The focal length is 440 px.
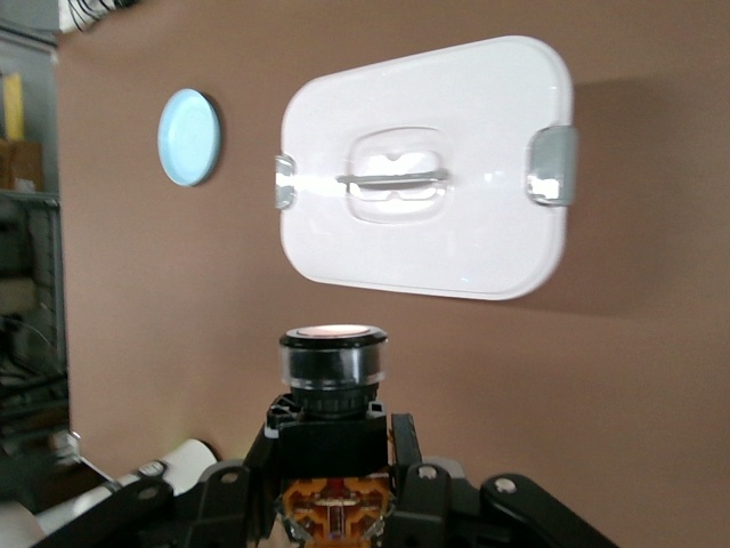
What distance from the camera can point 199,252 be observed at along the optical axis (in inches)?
35.21

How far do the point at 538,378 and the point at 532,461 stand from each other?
108 millimetres

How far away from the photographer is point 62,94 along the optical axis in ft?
3.872

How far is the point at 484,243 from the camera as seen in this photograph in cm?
40.8

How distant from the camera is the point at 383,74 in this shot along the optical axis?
456 mm

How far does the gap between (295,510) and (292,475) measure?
11 millimetres

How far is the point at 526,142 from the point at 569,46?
20.7cm

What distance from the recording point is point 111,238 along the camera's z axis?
43.11 inches

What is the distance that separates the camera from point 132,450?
43.79 inches

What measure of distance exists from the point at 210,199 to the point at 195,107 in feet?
0.575

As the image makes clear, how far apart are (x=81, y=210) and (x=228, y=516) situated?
4.348ft

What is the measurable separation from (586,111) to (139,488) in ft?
1.777

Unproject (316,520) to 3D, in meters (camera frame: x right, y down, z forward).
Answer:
(-0.015, 0.072, 0.130)

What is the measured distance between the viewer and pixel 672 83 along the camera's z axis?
44.6 cm

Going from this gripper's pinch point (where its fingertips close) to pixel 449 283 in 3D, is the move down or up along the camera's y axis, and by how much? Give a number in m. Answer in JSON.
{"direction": "up", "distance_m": 0.052}

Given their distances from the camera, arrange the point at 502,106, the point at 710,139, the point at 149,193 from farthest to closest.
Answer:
1. the point at 149,193
2. the point at 710,139
3. the point at 502,106

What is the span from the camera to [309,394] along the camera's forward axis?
0.129 m

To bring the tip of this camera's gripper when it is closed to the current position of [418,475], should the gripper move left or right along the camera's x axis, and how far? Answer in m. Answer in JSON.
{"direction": "right", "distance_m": 0.024}

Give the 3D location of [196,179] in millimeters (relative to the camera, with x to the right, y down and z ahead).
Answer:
(-333, -187, 856)

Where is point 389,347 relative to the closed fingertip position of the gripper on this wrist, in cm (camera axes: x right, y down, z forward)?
(4.3, 4.6, 49.1)

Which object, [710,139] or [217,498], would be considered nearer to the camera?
[217,498]

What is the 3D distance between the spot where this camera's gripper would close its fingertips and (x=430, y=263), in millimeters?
295

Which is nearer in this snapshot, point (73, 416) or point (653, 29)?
point (653, 29)

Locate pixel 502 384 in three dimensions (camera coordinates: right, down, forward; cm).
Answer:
(17.3, 13.9, 56.6)

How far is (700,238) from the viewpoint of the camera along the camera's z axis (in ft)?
1.449

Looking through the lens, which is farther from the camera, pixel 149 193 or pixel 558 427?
pixel 149 193

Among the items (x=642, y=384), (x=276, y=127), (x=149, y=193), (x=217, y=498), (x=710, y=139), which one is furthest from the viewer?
(x=149, y=193)
